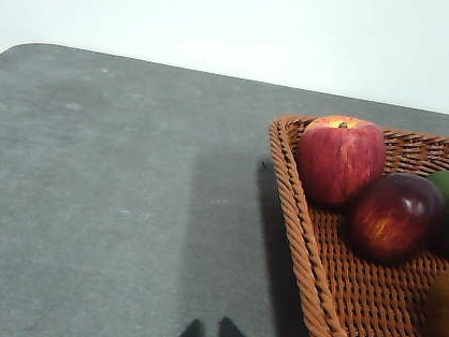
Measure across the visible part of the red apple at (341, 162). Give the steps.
Physical size ≈ 7.0 cm
Endpoints: (341, 116), (341, 203)
Apparent size = 203 - 116 = 87 px
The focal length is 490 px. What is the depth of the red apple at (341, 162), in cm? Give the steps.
Depth = focal length · physical size / apparent size = 490 · 7.0 / 87 = 39.4 cm
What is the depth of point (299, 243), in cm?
27.0
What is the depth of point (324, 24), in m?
0.66
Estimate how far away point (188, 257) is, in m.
0.34
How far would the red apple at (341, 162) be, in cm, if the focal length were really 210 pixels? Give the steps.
Depth = focal length · physical size / apparent size = 210 · 7.0 / 87 = 16.9 cm
